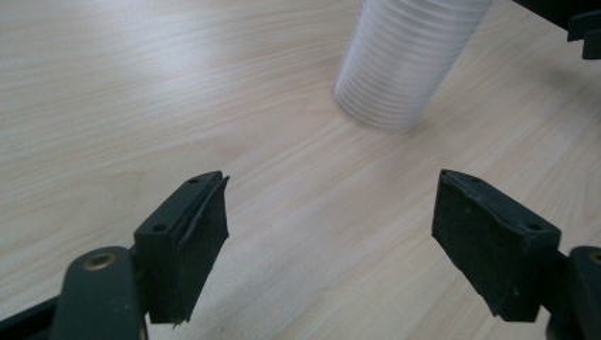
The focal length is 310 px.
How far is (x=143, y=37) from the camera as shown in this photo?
0.239m

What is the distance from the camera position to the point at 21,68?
0.196 meters

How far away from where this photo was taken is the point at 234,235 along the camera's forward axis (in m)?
0.159

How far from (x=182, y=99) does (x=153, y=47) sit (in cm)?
6.2

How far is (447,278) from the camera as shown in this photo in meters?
0.168

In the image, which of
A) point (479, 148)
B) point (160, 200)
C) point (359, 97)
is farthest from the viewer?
point (479, 148)

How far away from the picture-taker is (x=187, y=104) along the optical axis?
0.206 metres

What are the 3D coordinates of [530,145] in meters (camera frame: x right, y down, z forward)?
(0.192, -0.021, 0.255)

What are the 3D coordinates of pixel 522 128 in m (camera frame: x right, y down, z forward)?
(0.194, -0.037, 0.267)

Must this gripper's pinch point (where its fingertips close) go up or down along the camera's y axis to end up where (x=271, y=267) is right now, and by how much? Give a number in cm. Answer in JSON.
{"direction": "down", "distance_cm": 4.1}

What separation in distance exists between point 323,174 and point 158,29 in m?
0.184

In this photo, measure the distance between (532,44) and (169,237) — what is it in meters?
0.474

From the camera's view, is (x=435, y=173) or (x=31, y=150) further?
(x=435, y=173)

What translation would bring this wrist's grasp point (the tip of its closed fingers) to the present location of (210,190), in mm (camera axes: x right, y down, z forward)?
(-35, -2, -26)

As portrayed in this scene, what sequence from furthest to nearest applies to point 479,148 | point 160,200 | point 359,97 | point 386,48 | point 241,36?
point 241,36 > point 479,148 > point 359,97 > point 386,48 > point 160,200

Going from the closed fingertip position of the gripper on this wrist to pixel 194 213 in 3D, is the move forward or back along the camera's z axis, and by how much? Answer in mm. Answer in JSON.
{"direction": "back", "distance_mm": 37}

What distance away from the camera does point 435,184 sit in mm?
207

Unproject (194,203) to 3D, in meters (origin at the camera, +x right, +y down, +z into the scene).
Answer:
(-0.027, 0.008, 0.079)

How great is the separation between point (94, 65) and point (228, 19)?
12.2 centimetres

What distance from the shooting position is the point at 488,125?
25.9 centimetres

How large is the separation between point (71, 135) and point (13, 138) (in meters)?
0.027

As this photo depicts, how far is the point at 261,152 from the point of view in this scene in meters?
0.194

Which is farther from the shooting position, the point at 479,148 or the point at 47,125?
the point at 479,148

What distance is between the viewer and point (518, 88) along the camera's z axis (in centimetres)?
30.6

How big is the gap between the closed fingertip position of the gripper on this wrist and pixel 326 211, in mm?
67

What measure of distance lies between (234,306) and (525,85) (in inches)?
13.64

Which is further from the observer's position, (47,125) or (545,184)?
(545,184)
